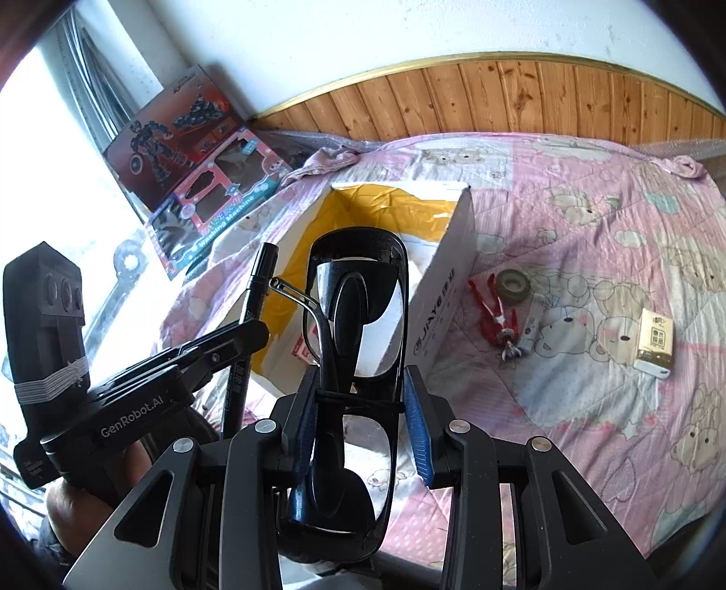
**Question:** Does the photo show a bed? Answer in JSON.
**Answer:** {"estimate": true}

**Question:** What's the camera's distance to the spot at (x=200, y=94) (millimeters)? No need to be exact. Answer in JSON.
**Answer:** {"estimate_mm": 623}

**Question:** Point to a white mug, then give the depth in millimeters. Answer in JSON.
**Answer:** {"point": null, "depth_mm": null}

